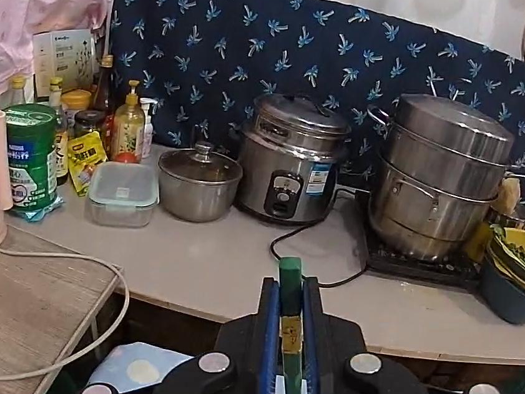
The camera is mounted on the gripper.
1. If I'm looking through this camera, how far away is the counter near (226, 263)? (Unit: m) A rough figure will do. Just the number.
0.71
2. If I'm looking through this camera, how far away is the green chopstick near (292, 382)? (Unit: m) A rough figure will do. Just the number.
0.11
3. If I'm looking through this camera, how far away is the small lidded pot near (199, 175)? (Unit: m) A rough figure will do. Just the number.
0.78
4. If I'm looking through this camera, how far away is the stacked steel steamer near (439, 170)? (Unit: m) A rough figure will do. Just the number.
0.70
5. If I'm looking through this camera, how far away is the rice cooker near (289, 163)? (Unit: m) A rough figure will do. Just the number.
0.81
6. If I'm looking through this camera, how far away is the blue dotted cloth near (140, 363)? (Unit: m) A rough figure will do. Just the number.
0.49
